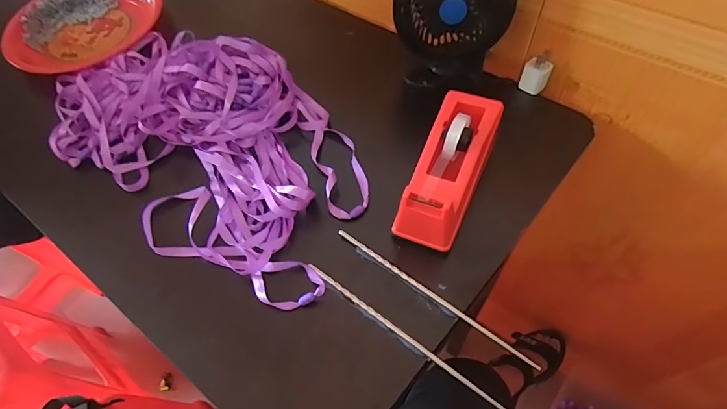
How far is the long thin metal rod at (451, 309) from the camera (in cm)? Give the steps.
Edge pixels: (338, 232), (539, 369)
Physical size ~ 22.7 cm
Size in the image = sqrt((539 - 338)**2 + (369 - 232)**2) = 243 px
Focal length ~ 430 px
Distance from the camera = focal length * physical size / size in the image = 430 * 22.7 / 243 = 40.2 cm
